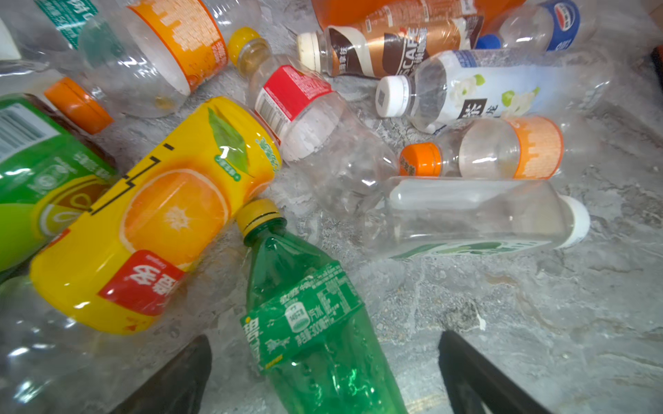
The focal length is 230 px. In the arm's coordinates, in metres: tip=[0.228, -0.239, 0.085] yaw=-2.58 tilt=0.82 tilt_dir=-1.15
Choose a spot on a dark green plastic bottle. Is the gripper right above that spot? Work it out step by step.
Dark green plastic bottle: at (311, 315)
Spot straight below the gripper: (312, 336)
Offset right in the picture ≈ 0.001 m
Offset up in the picture ≈ 0.010 m
Picture right, in the arm's axes = (cos(yaw), sin(yaw)) = (cos(-2.58), sin(-2.58)) = (-0.846, -0.533)
Picture up, in the arm's axes = (-sin(yaw), cos(yaw)) = (0.533, -0.846)
Move = offset right × picture right + offset up × picture up = 0.001 × (-0.846, -0.533) + 0.010 × (0.533, -0.846) = (0.004, -0.009) m
New position = tip + move = (0.228, -0.239) + (0.004, -0.009) = (0.232, -0.248) m
Length of the move = √(0.004² + (-0.009)²) = 0.010 m
Lined up (within 0.02 m)? 0.010 < 0.02, so yes
